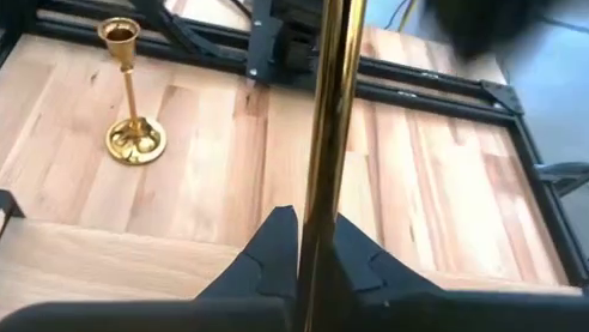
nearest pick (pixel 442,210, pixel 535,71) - pixel 442,210
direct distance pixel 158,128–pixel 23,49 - 8.3 inches
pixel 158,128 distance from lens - 17.4 inches
